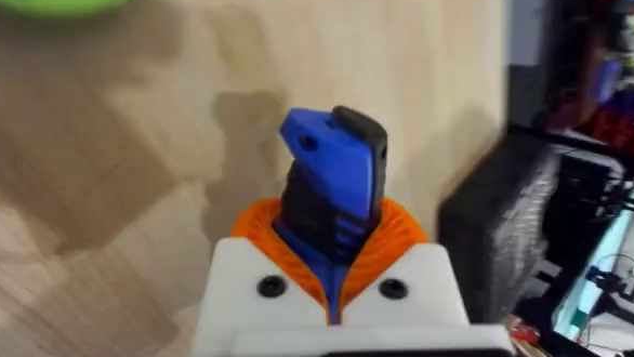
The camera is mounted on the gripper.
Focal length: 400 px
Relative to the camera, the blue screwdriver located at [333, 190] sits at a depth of 0.162 m.
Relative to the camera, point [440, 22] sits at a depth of 0.321 m.
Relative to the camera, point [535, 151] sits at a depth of 0.450 m.
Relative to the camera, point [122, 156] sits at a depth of 0.178 m.
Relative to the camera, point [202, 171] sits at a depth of 0.208 m.
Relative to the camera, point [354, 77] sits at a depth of 0.268 m.
